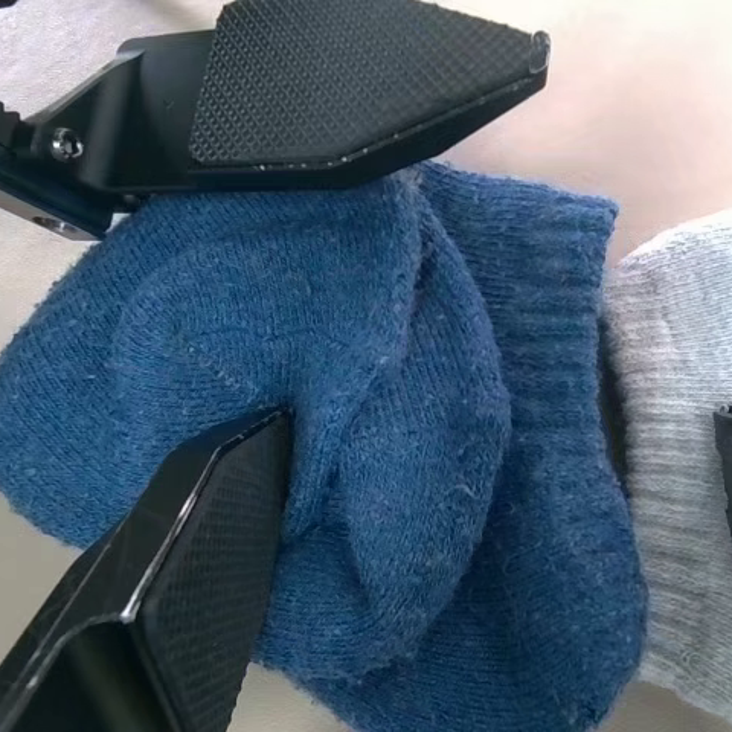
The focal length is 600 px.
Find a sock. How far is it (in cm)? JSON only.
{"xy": [458, 563], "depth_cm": 8.4}
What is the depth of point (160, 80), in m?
0.098
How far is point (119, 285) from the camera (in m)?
0.098
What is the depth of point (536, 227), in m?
0.106
